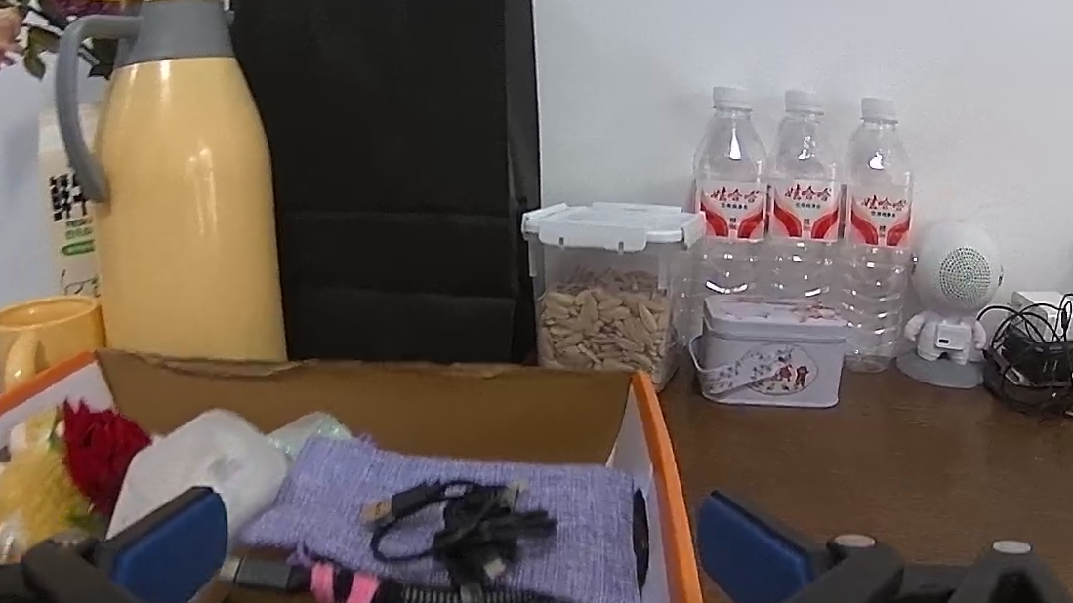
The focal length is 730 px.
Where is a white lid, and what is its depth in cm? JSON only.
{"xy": [623, 228], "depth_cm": 47.0}
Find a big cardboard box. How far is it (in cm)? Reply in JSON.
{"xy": [476, 413], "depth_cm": 37.8}
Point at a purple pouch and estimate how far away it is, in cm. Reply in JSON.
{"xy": [586, 563], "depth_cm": 23.5}
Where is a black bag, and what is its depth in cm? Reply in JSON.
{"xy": [391, 78], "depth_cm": 52.7}
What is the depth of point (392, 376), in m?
0.379
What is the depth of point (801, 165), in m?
0.529
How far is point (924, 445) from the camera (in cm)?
40.6
